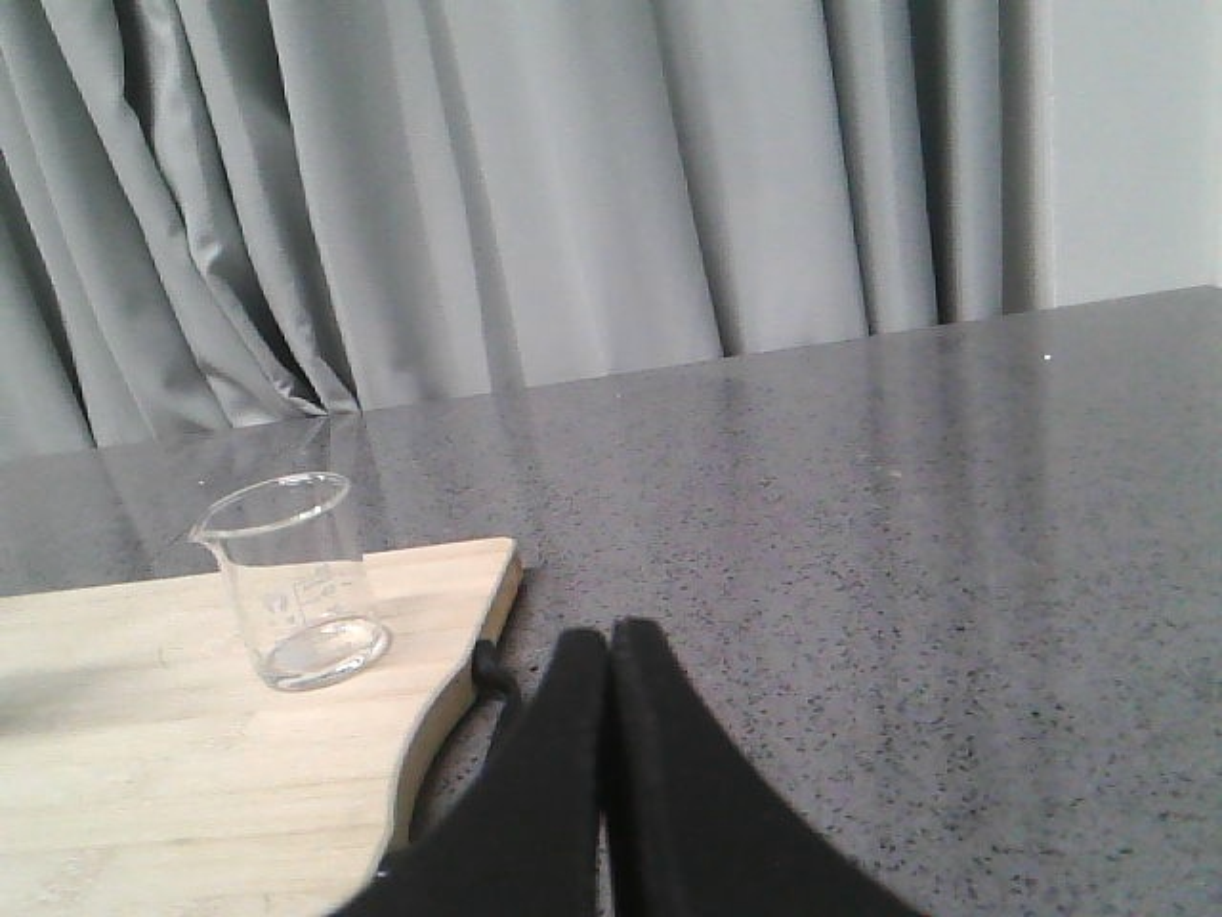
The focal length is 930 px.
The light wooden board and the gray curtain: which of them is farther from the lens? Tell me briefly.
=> The gray curtain.
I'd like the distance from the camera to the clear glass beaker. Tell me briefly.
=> Maybe 305 mm.
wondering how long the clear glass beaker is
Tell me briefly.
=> About 76 mm, I think.
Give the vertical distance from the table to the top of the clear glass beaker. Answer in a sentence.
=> Its top is 78 mm up.
